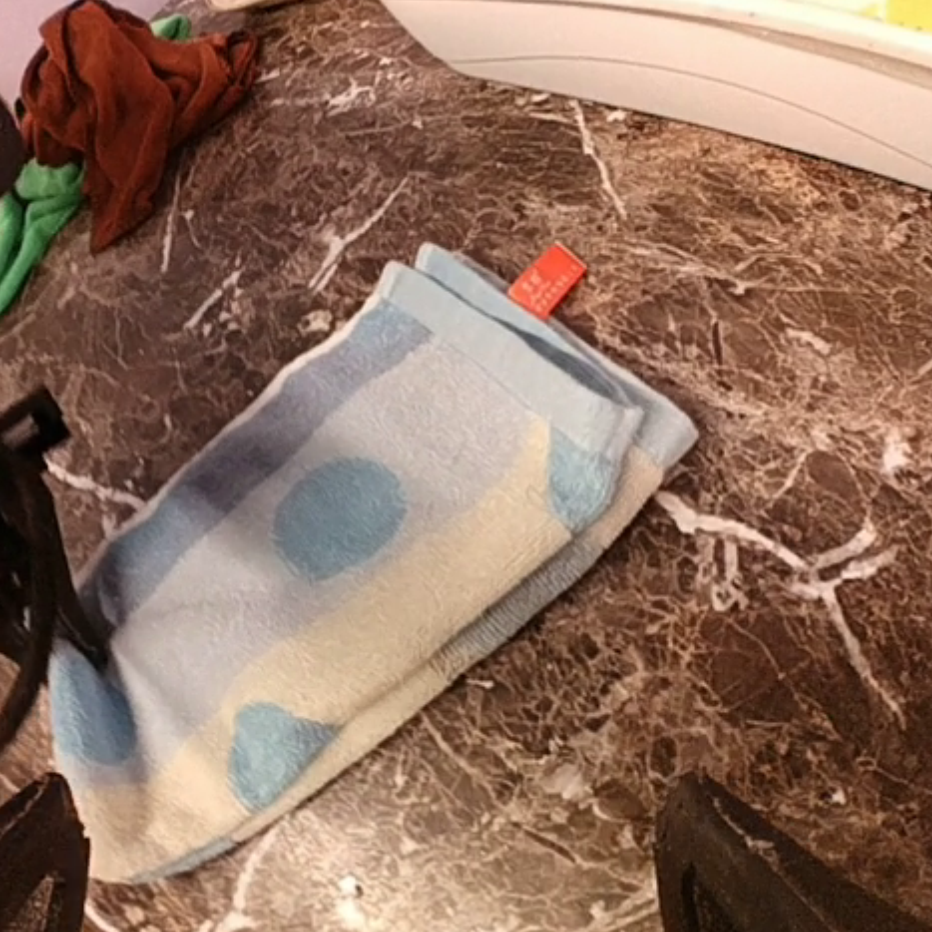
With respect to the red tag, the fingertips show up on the left side of the frame.
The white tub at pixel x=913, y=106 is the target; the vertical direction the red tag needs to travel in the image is up.
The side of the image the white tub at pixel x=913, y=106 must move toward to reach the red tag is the left.
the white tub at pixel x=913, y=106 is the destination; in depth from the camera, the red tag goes closer
